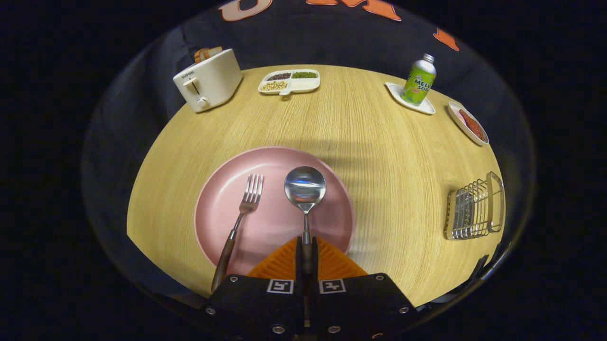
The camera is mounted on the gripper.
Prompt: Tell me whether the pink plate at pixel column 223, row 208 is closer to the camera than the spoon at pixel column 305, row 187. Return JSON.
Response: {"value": false}

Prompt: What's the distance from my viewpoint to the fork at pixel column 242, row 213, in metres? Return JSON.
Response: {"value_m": 0.192}

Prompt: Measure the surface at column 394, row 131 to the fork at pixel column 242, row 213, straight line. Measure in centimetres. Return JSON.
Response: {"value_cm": 31.5}

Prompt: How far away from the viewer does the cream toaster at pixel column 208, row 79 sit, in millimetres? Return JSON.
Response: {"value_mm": 235}

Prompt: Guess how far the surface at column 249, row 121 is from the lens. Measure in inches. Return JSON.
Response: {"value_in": 11.6}

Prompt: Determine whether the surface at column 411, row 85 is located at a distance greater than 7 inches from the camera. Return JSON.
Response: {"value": true}

